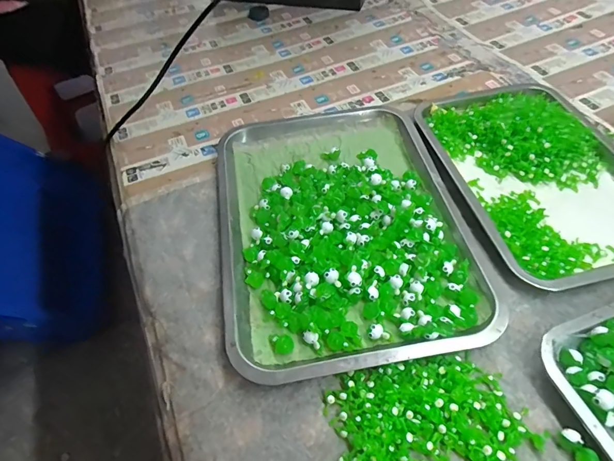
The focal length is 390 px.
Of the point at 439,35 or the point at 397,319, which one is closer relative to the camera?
the point at 397,319

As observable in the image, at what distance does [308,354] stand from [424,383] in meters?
0.104

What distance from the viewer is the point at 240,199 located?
0.469 m

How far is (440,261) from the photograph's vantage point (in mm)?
398

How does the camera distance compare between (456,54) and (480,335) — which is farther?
(456,54)

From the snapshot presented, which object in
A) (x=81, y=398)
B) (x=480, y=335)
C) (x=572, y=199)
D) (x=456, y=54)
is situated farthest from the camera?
(x=81, y=398)

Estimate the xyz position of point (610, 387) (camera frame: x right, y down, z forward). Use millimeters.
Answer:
(243, 126, 310)

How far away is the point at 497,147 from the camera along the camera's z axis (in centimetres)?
48.6

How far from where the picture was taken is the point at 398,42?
67.8cm

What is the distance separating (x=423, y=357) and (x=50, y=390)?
1135 millimetres

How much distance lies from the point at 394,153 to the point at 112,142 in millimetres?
399

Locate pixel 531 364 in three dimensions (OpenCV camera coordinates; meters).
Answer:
(0.200, 0.119, 0.346)

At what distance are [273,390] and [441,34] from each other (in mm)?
661

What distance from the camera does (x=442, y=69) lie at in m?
0.626

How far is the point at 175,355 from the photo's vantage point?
14.39 inches

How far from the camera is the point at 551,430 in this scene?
0.311m

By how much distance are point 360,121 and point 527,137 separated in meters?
0.213

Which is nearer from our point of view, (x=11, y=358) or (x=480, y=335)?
(x=480, y=335)

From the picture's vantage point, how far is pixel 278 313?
373 mm

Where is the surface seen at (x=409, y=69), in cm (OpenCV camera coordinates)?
(16.7, -26.3, 63.3)

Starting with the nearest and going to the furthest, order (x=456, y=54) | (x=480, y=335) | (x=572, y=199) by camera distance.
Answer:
(x=480, y=335) < (x=572, y=199) < (x=456, y=54)

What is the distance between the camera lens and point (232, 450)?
0.314m

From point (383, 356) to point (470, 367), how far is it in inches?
3.09
